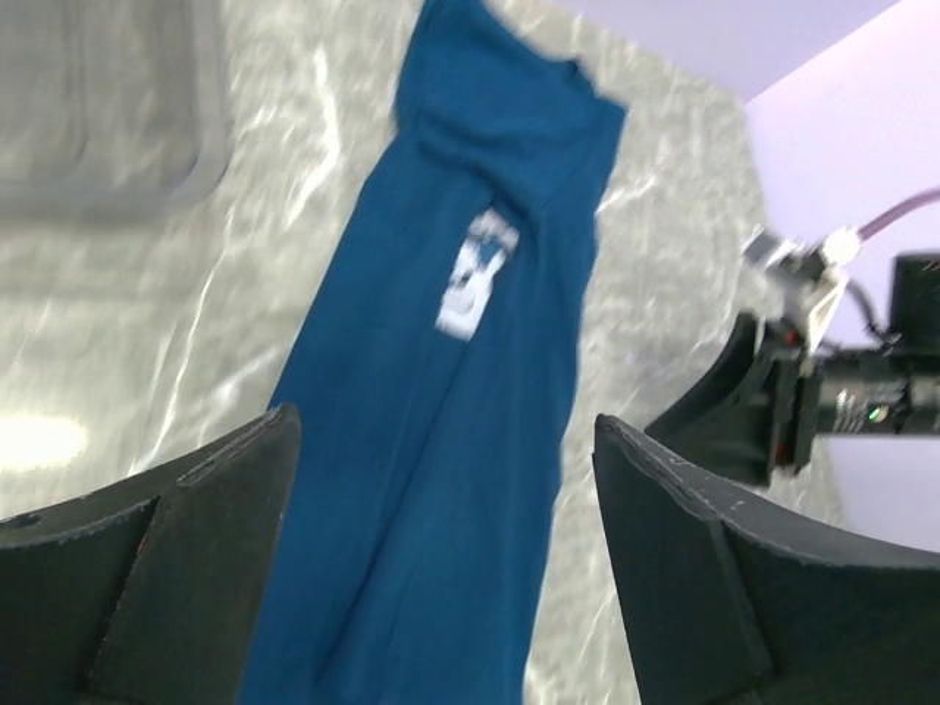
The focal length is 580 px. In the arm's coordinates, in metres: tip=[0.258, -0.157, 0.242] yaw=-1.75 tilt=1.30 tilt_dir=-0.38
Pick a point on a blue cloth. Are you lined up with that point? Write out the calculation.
Blue cloth: pixel (409, 569)
Going straight down, the gripper lands at: (234, 499)
Error right in the image ≈ 0.109 m
Error up in the image ≈ -0.036 m
Image right, in the arm's axes = (cos(yaw), sin(yaw)) = (cos(-1.75), sin(-1.75)) = (-0.178, -0.984)
Image up, in the arm's axes = (-sin(yaw), cos(yaw)) = (0.984, -0.178)
Move = error right * image right + error up * image up = 0.109 * (-0.178, -0.984) + (-0.036) * (0.984, -0.178) = (-0.055, -0.101) m
Goal = tip + move = (0.258, -0.157) + (-0.055, -0.101) = (0.203, -0.258) m
Length of the move = sqrt((-0.055)^2 + (-0.101)^2) = 0.115 m
Lined up (within 0.02 m)? 0.115 >= 0.02, so no
